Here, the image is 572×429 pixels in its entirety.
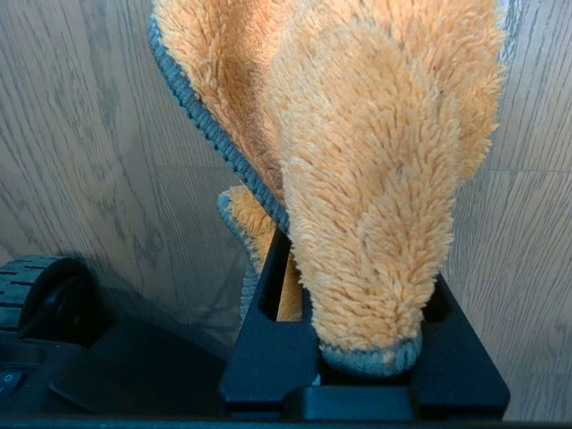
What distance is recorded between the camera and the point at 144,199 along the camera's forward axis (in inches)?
18.29

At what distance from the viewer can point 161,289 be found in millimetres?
520

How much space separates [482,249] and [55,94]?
510mm

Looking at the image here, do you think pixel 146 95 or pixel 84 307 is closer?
pixel 146 95

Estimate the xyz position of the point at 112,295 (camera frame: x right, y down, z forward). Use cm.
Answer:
(-23.2, 10.9, 53.0)

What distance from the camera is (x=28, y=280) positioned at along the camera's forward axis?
424 mm

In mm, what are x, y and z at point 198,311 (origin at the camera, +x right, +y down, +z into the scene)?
(-119, 132, 532)

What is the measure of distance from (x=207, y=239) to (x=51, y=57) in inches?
9.80

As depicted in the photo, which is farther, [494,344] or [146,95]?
[494,344]

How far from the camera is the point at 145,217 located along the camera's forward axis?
47.4 cm

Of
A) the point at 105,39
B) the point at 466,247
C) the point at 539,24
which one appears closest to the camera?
the point at 539,24

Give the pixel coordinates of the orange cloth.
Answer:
(369, 179)

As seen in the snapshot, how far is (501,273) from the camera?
0.47 m

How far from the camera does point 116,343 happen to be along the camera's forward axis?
1.527ft

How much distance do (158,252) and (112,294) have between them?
0.322ft

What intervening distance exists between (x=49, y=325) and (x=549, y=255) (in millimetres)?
583

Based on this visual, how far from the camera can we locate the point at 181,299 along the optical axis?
0.53 m

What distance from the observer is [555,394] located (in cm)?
55.6
